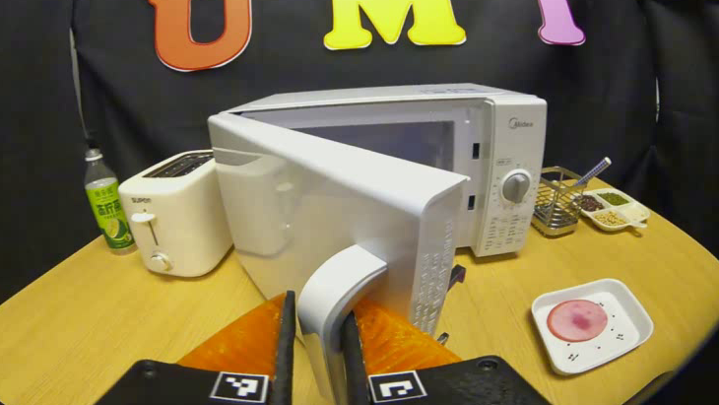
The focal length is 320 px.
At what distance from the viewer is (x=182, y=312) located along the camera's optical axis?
0.315 m

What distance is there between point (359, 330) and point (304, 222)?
3.33 inches

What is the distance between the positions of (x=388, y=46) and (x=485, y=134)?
16.68 inches

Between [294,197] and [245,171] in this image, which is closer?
[294,197]

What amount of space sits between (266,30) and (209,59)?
6.12 inches

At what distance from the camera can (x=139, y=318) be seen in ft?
0.948

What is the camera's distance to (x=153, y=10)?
502 millimetres

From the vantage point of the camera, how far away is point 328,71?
0.638m

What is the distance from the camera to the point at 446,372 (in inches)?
2.97

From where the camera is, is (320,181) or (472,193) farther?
(472,193)

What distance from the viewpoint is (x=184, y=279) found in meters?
0.378

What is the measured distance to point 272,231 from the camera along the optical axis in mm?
229

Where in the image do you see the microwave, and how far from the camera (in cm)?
(484, 161), 35.3 cm

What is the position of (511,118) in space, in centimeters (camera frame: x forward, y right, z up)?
(31.3, 17.4, 9.9)

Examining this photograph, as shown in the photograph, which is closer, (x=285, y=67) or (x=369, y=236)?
(x=369, y=236)

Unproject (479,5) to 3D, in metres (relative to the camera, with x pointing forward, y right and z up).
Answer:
(0.578, 0.310, 0.516)

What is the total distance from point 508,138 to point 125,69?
817 mm

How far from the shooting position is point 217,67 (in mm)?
598
